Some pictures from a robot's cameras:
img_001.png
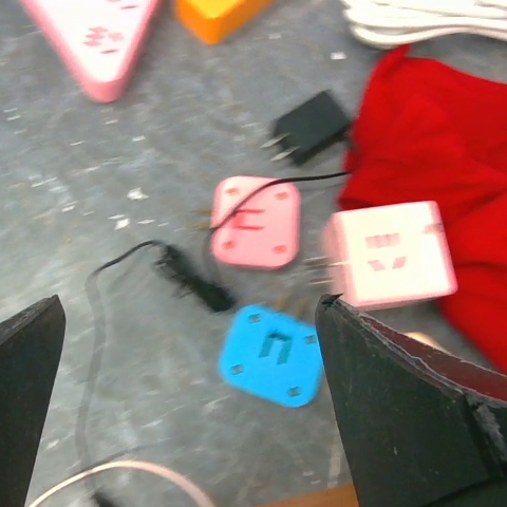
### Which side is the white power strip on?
Right

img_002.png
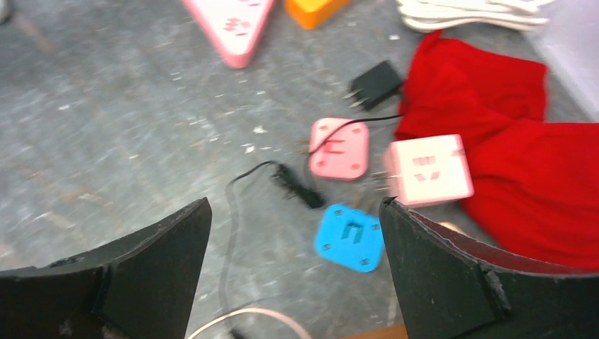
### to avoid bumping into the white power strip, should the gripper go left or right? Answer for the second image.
Left

